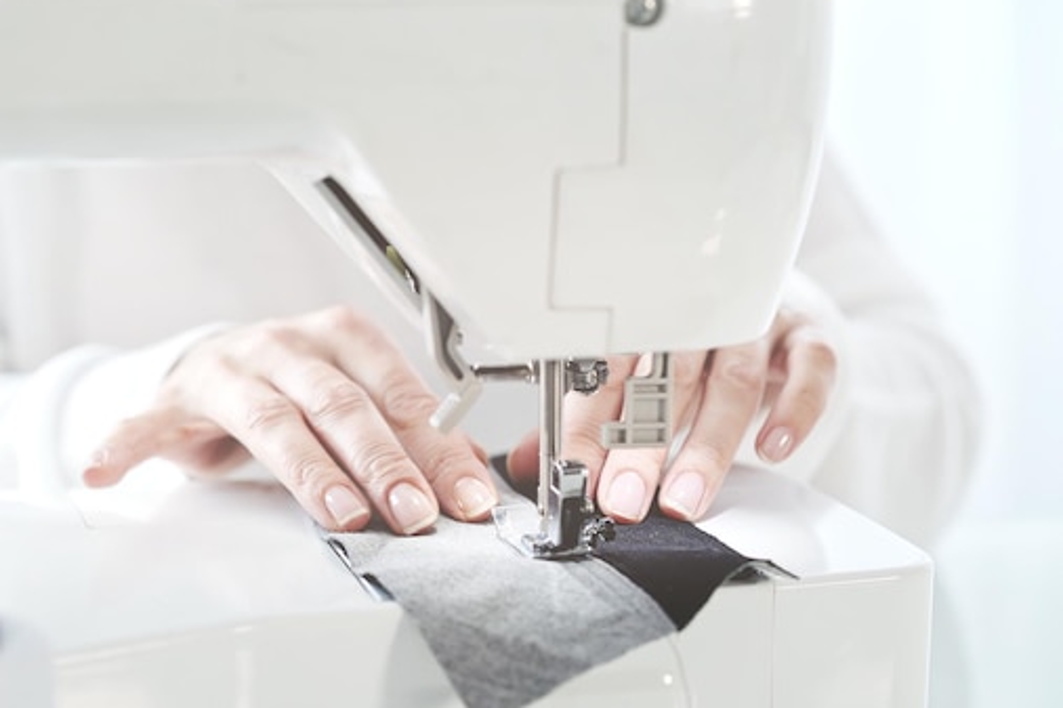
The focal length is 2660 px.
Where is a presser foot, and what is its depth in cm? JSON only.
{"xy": [543, 540], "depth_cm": 70.1}
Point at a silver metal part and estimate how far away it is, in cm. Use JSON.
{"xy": [559, 475], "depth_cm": 70.0}
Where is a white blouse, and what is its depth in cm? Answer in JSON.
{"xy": [185, 255], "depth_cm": 108.3}
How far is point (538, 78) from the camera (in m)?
0.64
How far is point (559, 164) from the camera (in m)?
0.65
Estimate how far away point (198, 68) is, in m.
0.63
